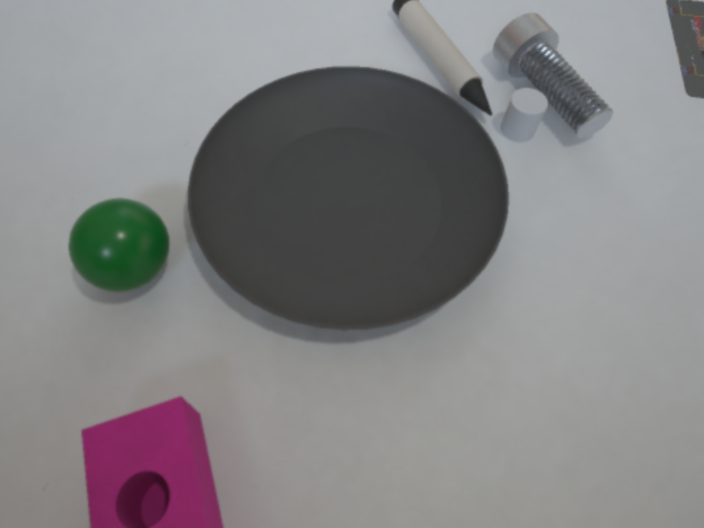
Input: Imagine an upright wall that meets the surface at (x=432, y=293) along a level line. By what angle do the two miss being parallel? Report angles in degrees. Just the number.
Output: 54
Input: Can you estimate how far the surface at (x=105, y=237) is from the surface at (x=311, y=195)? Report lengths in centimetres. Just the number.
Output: 10
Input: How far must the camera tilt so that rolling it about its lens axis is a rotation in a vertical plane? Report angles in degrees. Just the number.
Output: 63
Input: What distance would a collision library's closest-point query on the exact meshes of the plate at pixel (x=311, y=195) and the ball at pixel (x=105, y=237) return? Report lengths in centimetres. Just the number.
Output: 1
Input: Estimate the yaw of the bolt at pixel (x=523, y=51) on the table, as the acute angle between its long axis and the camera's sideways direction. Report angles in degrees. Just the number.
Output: 66
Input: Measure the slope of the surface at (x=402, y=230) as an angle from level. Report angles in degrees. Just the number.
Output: 0
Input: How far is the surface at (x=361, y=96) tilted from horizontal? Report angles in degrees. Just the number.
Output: 30
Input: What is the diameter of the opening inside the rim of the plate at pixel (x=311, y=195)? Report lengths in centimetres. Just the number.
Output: 14
